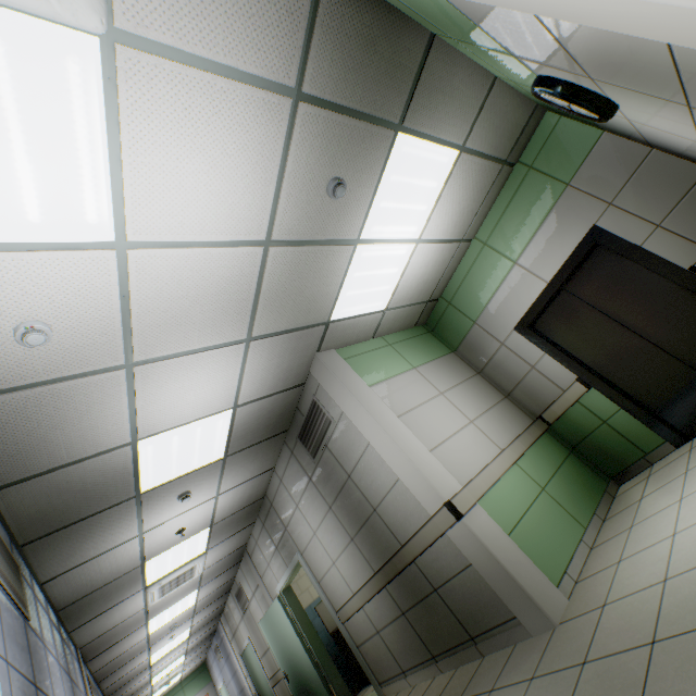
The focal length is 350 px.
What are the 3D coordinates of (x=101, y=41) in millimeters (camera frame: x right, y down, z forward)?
(-1071, -1331, 1513)

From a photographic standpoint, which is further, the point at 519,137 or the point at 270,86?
the point at 519,137

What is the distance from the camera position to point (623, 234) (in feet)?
12.2

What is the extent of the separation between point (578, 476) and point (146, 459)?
4.84 meters

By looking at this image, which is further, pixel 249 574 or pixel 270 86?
pixel 249 574

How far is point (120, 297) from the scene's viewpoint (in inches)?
90.4

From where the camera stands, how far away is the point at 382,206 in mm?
3283

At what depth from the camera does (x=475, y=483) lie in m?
3.49

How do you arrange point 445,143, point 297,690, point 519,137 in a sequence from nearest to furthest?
point 445,143 → point 519,137 → point 297,690

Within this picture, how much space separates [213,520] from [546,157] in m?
6.90

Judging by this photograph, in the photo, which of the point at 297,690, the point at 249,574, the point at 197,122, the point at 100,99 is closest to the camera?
the point at 100,99

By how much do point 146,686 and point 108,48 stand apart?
15.5 metres

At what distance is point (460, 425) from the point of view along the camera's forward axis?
4.15 metres

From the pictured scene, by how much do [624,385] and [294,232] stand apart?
13.5ft

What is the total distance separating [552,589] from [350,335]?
318 centimetres

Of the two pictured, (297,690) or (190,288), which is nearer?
(190,288)

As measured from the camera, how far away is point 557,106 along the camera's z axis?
8.71 feet

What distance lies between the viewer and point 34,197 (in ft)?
5.56

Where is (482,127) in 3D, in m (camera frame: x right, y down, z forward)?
(1.33, -2.19, 3.46)

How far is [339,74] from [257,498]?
6.11 m

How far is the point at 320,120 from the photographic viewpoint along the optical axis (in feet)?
7.72

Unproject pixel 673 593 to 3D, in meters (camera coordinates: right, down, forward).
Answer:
(1.86, 1.40, 1.99)

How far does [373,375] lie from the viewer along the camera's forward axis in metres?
4.33
